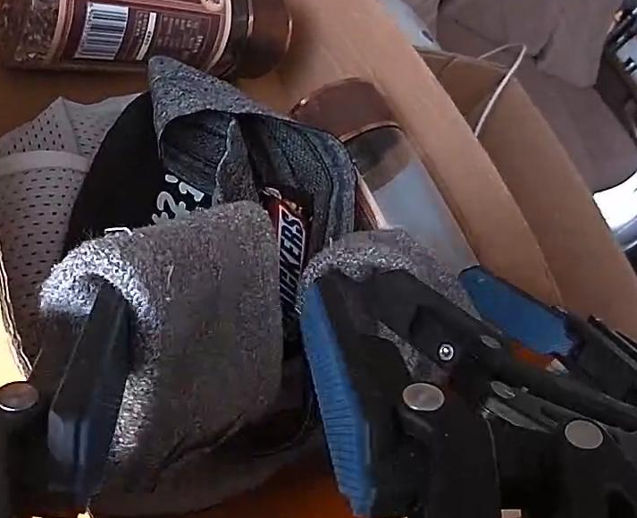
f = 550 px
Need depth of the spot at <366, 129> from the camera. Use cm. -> Approximately 28.4 cm
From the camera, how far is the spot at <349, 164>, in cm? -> Approximately 26.7 cm
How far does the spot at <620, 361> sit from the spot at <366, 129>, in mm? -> Approximately 172 mm
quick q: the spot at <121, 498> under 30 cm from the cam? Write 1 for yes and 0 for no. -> 1
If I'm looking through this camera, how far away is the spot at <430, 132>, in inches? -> Approximately 12.6 in
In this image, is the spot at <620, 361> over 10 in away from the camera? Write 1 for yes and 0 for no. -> 0
